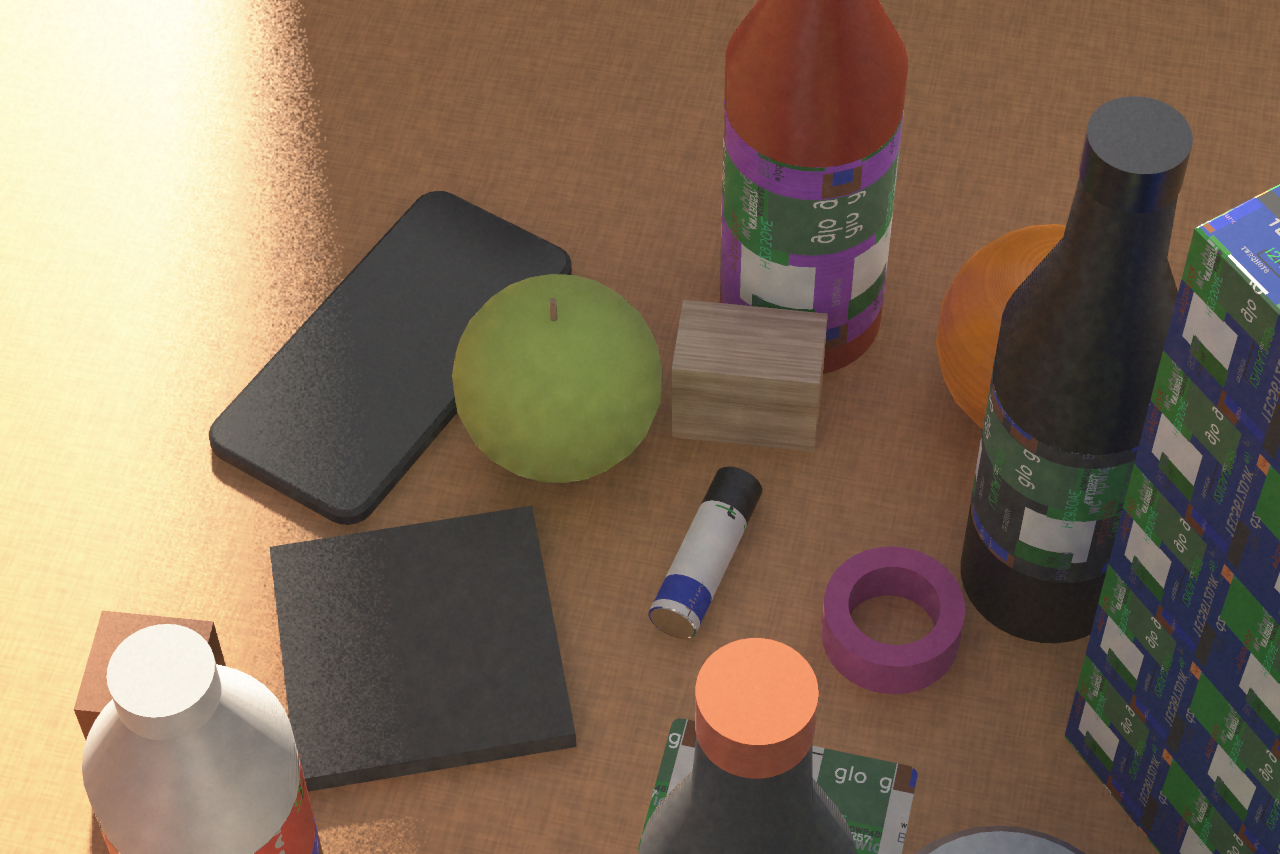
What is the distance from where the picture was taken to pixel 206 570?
3.001 feet

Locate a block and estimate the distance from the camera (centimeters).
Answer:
(748,375), 91.1 centimeters

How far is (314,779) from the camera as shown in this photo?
0.856 m

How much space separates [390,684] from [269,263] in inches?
8.10

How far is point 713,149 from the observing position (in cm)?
103.1

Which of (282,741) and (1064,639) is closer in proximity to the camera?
(282,741)

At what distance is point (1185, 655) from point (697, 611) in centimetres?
18.9

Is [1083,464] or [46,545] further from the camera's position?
[46,545]

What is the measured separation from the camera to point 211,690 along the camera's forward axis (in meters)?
0.705

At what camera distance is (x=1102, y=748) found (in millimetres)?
847

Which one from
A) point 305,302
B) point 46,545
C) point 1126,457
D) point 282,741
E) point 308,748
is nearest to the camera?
point 282,741

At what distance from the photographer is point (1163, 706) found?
2.599 ft

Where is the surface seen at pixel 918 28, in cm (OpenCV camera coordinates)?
(11.8, -16.8, 107.0)

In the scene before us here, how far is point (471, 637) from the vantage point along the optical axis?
886 mm

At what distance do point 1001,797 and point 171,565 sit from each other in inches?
12.08

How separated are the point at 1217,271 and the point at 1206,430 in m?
0.058

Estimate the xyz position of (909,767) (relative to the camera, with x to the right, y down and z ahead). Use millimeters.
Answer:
(92, 116, 864)

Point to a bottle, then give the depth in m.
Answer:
[193,756], 0.715 m

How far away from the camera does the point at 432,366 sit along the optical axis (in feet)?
3.142
